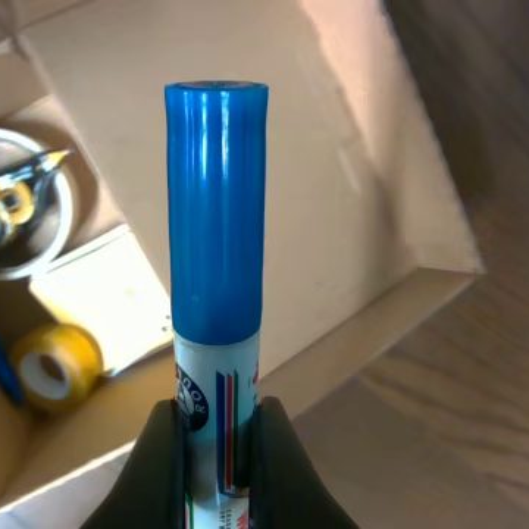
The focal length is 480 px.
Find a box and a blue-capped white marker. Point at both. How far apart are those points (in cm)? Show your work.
Box: at (372, 257), depth ~ 23.5 cm
Blue-capped white marker: at (215, 109), depth ~ 6.4 cm
Gap across the image ~ 8.0 cm
Depth gap = 23.5 - 6.4 = 17.1 cm
Total distance = sqrt(gap across the image**2 + depth gap**2) = sqrt(8.0**2 + 17.1**2) = 18.9 cm
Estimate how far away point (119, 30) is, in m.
0.202
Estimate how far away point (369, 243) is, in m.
0.233
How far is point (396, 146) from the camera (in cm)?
23.1
